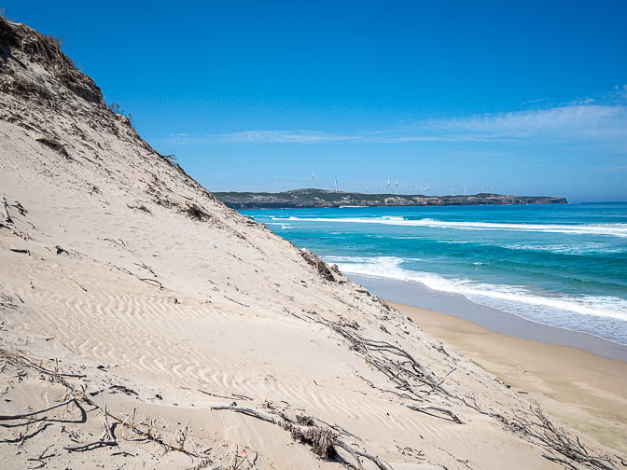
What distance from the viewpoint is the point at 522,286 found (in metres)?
17.0

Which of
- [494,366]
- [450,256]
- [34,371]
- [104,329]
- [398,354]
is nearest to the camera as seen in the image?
[34,371]

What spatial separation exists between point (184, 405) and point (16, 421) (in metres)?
1.06

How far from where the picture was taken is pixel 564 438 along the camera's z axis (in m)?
5.02

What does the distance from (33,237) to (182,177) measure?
8326 millimetres

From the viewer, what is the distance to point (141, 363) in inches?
147

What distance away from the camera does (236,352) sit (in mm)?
4590

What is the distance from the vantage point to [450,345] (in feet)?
32.8

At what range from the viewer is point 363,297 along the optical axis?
9.94m

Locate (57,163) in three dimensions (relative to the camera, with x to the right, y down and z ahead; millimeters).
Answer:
(-6410, -1782, 9884)

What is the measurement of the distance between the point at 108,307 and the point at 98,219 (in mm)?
4174

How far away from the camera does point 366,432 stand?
3.47 m

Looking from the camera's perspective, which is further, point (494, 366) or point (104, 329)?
point (494, 366)

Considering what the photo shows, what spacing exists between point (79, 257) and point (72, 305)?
1.85m

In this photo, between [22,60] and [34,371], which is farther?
[22,60]

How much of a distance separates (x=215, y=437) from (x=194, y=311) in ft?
9.98

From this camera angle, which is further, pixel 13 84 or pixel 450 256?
pixel 450 256

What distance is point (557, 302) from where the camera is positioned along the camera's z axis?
14.4 m

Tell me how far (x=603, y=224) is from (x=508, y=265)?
37866 mm

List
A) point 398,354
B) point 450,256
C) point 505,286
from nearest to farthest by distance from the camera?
point 398,354, point 505,286, point 450,256

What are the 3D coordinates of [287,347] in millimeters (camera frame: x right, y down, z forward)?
(-336, 1475, 5102)

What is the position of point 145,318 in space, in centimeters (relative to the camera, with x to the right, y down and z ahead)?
(-206, 103, 480)

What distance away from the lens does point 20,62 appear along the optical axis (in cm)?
1233
